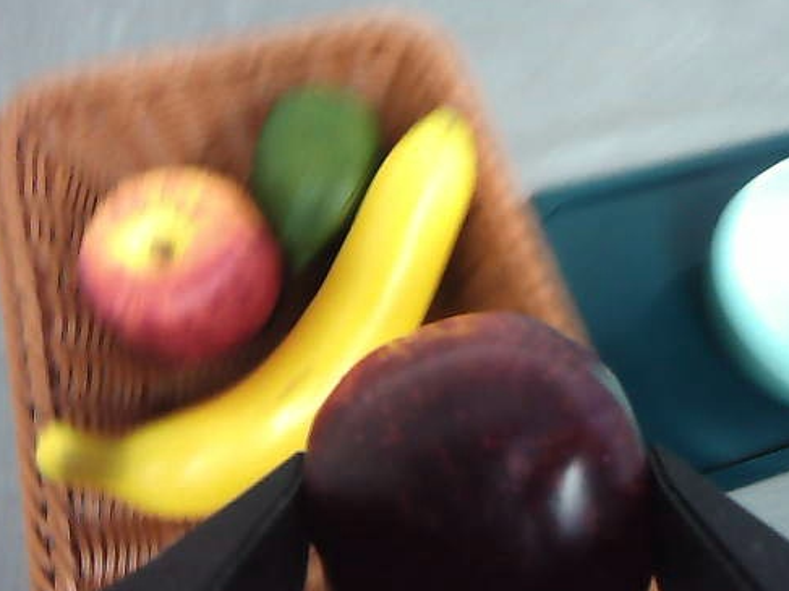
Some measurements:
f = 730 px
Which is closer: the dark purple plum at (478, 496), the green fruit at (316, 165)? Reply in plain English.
Weighing the dark purple plum at (478, 496) against the green fruit at (316, 165) for camera distance, the nearer is the dark purple plum.
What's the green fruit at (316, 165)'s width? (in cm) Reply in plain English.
The width across the green fruit at (316, 165) works out to 4.7 cm.
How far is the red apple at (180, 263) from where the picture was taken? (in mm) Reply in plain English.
Along the camera's viewing axis, the red apple at (180, 263) is 264 mm out.
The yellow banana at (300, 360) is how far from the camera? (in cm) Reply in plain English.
Seen from the camera, the yellow banana at (300, 360) lies at a depth of 27.8 cm.
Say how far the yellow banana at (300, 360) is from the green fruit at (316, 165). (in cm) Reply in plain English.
Going straight from the yellow banana at (300, 360) to the green fruit at (316, 165) covers 7.9 cm.
